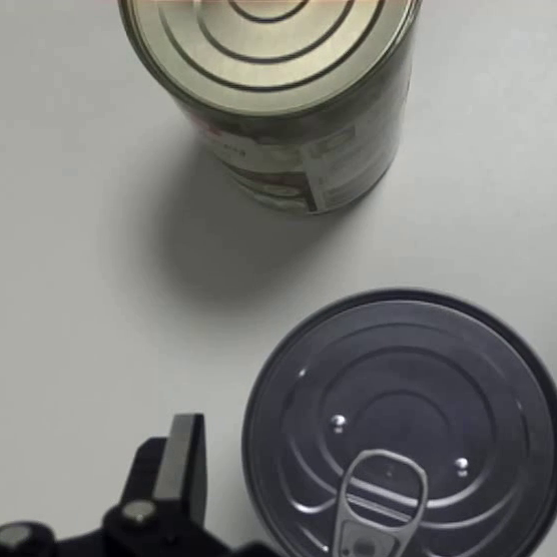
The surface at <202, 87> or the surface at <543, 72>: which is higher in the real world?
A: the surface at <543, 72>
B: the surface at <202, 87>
B
